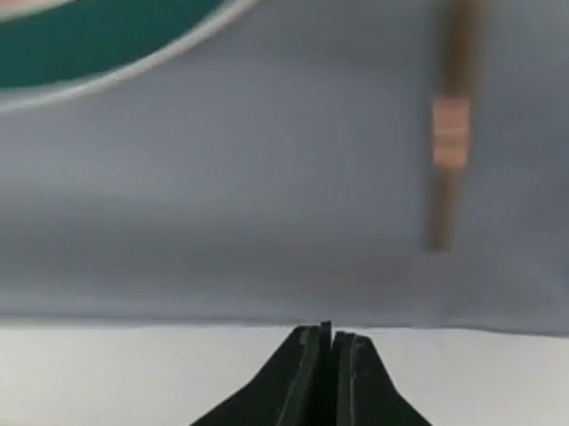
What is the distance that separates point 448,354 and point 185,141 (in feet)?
0.451

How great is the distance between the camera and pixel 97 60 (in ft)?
0.568

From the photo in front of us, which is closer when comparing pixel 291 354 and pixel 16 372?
pixel 291 354

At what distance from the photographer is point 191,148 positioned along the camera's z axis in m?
0.203

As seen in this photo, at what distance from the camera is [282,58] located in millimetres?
195

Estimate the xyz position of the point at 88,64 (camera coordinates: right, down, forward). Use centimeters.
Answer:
(-4.6, -3.5, 17.3)

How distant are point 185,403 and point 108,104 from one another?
0.118 m

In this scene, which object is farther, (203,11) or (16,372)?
(16,372)

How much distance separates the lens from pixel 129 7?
0.562 feet

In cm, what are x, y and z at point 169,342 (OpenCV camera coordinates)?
(-3.9, 4.5, 24.2)

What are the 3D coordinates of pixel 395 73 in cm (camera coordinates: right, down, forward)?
(3.3, -4.1, 20.3)

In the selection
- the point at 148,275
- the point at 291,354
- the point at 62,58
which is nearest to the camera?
the point at 291,354

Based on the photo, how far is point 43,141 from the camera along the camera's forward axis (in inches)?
7.67

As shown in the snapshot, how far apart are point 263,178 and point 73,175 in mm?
53

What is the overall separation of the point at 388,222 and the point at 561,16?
0.081 metres

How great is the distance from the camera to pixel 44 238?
20.5 centimetres

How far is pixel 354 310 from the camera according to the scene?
23.3 cm

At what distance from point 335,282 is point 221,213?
1.78 inches

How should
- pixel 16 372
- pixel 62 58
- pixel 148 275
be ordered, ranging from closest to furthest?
1. pixel 62 58
2. pixel 148 275
3. pixel 16 372

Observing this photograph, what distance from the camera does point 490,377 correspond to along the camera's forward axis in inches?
11.01

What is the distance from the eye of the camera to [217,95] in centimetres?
19.7

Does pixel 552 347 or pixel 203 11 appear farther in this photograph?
pixel 552 347
